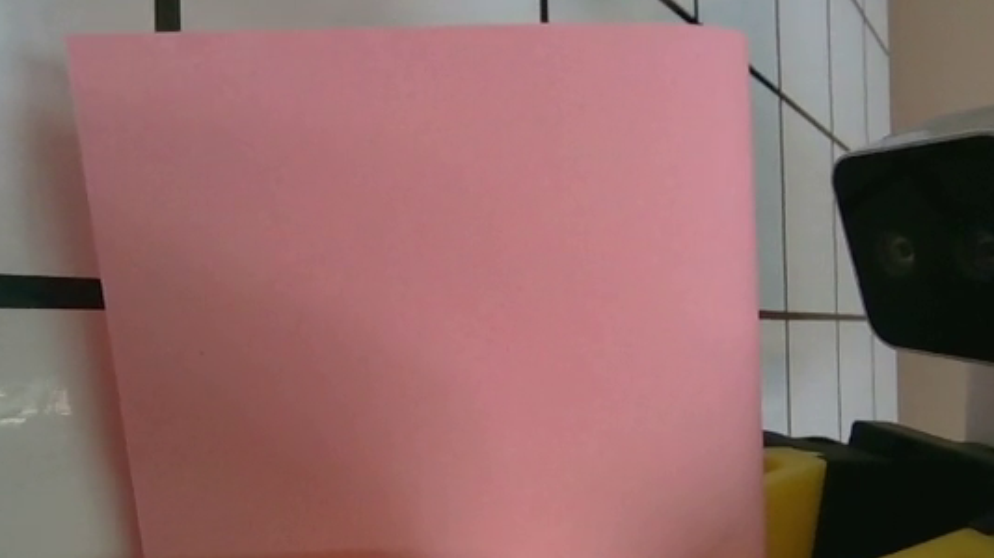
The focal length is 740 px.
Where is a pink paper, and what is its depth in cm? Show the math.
Pixel: (429, 272)
Endpoints: (116, 362), (755, 294)
Apparent span = sqrt((755 - 116)^2 + (362 - 294)^2) = 643 px
True span: about 8.9 cm
Depth = focal length * true span / apparent span = 740 * 8.9 / 643 = 10.2 cm
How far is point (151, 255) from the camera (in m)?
0.088
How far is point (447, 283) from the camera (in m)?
0.097
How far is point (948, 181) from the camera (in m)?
0.122
